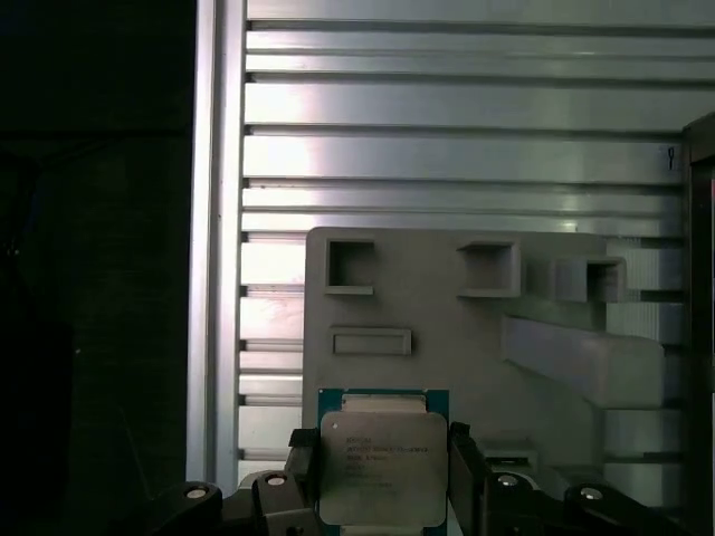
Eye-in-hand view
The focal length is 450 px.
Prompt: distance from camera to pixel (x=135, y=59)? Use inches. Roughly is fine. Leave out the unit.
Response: 46

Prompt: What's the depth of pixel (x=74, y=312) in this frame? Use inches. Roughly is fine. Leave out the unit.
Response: 46

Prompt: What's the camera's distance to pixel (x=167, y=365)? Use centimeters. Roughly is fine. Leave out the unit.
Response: 115

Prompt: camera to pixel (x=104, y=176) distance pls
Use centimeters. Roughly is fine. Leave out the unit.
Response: 116

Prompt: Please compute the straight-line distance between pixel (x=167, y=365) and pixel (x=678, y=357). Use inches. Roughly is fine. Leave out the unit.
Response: 44

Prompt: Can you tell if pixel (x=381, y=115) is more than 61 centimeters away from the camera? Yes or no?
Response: No.

